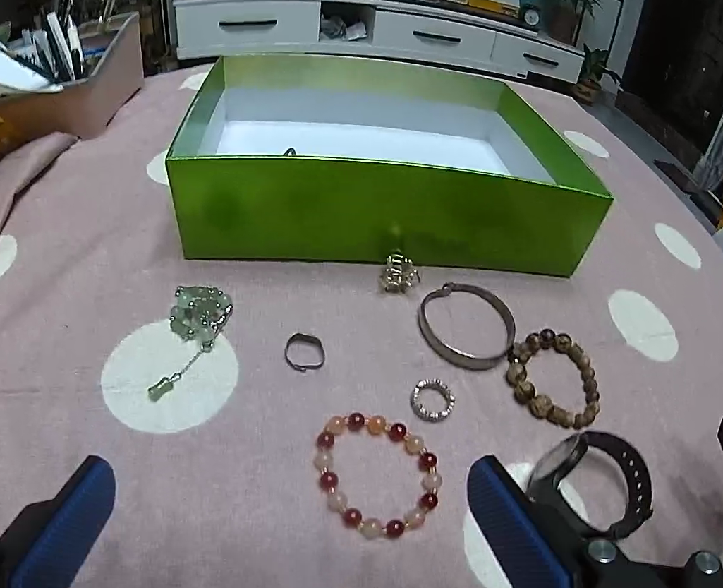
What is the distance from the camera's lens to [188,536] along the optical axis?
148mm

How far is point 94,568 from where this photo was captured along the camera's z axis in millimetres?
126

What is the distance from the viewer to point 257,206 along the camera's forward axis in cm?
23.3

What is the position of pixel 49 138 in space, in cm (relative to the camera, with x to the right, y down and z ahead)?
(-29.0, -16.0, 31.8)

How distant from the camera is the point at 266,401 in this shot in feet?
0.652

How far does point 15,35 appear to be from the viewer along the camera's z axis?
2.113 metres

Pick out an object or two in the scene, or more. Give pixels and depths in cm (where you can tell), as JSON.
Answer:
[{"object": "gold charm", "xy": [399, 272], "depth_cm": 25.6}, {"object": "metal bangle", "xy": [466, 327]}, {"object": "red bracelet", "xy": [378, 475]}, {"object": "dark ring", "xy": [307, 351]}, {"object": "sparkly ring", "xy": [432, 399]}, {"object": "green box", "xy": [389, 219], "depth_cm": 25.0}]

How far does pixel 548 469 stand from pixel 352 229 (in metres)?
0.168

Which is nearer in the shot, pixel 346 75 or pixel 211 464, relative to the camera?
pixel 211 464

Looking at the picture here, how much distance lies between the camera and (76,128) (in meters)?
0.348

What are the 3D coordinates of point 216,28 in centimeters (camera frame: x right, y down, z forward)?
(-54.4, -112.5, 149.1)

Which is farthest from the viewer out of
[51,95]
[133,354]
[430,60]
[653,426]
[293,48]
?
[430,60]

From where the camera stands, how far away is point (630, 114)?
2.355 meters

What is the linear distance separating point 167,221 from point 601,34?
291.4cm

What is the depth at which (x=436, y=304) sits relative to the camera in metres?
0.260

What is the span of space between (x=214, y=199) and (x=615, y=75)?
286.2cm

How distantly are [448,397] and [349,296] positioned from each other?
83mm

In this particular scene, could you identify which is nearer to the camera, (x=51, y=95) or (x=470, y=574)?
(x=470, y=574)
